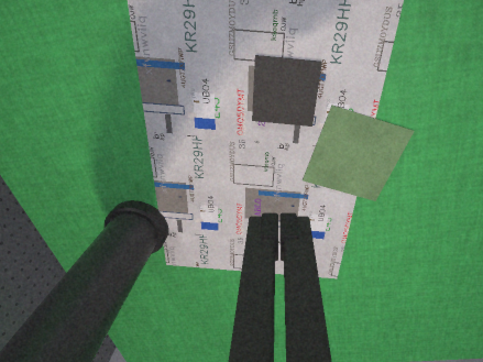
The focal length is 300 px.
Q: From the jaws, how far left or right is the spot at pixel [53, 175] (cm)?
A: left 31.9
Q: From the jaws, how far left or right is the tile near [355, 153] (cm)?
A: right 10.0
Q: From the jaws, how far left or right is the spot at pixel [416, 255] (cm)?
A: right 21.8
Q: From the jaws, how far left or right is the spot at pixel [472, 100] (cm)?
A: right 22.8
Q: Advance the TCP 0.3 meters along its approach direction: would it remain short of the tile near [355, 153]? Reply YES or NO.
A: NO
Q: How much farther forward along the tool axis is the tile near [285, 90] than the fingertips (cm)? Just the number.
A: 24.4
